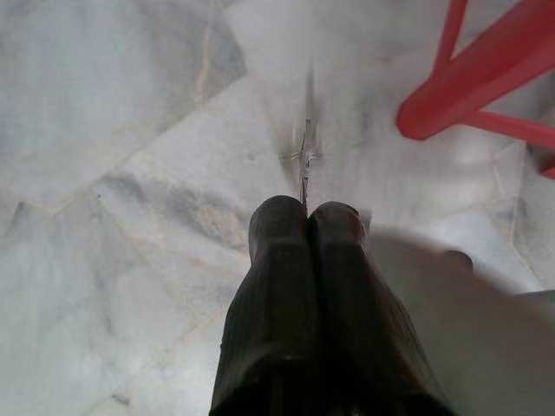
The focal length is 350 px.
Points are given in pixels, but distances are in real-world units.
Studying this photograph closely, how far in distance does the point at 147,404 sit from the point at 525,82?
2.422 feet

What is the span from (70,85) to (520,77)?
69.9 cm

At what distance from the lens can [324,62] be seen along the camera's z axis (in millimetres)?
633

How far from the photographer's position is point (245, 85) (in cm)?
63.1

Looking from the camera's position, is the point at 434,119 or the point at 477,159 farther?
the point at 477,159

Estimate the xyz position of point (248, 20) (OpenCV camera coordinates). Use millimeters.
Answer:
(-57, -343, 637)

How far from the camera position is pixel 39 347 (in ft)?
2.013

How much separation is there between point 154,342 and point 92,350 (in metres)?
0.112

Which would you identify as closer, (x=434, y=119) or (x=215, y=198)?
(x=434, y=119)

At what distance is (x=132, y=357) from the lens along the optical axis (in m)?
0.611

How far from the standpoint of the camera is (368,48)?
0.634 meters

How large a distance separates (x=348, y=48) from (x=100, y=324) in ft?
2.180

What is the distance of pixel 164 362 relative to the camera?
610 mm

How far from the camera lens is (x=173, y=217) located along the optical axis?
0.621 m

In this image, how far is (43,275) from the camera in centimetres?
62.1

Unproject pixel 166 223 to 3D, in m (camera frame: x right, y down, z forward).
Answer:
(-0.200, 0.027, 0.621)

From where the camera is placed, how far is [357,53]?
0.634 meters

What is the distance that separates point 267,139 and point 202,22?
9.77 inches

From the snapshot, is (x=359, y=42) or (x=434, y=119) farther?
(x=359, y=42)

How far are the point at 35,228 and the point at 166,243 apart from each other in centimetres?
24.0

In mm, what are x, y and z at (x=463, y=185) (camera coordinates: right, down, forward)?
(332, -40, 628)
